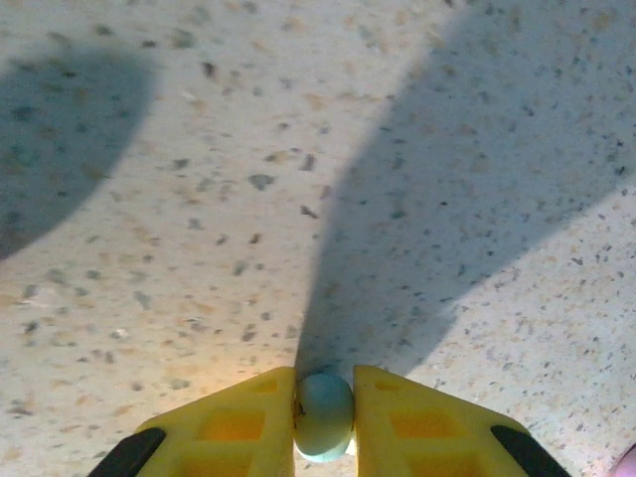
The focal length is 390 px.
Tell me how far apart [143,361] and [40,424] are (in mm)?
24

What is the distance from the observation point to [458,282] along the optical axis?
101 mm

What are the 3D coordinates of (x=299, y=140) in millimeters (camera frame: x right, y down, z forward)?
(-4, -19, 74)

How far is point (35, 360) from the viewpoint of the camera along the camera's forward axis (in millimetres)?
73

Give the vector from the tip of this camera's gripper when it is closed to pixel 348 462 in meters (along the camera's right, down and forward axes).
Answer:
(0.007, 0.030, 0.020)

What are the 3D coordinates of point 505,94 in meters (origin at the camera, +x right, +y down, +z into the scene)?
(0.041, -0.032, 0.085)

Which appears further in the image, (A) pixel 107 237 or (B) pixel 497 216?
(B) pixel 497 216

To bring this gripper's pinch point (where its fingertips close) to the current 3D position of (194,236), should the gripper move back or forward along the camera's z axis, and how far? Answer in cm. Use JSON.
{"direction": "back", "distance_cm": 1.9}

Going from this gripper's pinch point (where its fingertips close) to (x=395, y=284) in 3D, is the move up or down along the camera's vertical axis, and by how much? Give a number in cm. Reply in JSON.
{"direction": "up", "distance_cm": 2.4}

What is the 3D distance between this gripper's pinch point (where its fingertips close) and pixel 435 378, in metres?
0.038

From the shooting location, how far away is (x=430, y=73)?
77 millimetres

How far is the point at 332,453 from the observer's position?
89 millimetres

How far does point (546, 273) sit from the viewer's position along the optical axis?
0.111 metres

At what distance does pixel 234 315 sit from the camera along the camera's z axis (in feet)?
0.273

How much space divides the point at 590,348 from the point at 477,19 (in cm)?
11.6

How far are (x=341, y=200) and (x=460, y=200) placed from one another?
30 millimetres

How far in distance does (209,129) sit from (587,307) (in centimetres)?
12.6

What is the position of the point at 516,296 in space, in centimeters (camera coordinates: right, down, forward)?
(5.6, 1.5, 11.0)

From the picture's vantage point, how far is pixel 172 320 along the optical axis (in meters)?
0.079

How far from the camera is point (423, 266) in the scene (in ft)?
0.312

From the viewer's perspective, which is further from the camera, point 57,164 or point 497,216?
point 497,216

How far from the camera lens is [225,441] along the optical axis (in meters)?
0.060

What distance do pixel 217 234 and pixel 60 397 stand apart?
0.046 m

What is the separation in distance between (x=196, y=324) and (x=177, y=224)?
0.022 meters
